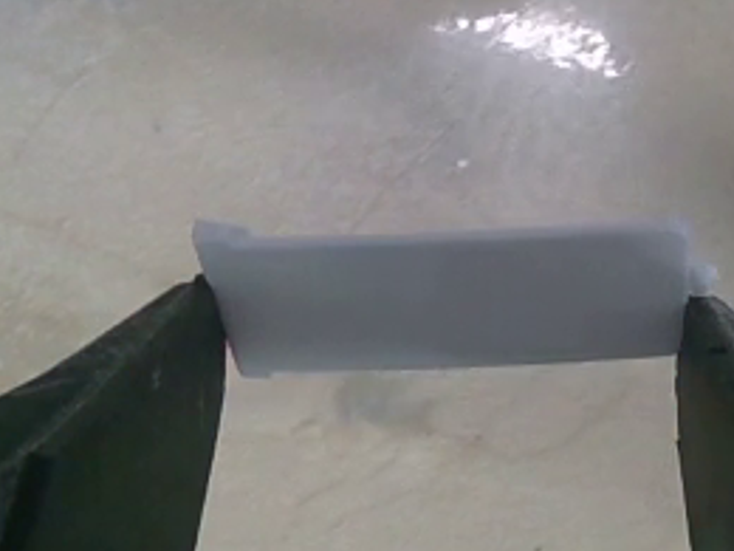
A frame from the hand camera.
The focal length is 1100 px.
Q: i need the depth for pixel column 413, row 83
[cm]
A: 20.7 centimetres
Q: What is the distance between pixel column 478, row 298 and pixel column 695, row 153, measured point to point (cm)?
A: 9.6 centimetres
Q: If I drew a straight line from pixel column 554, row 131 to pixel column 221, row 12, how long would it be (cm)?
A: 6.7 centimetres
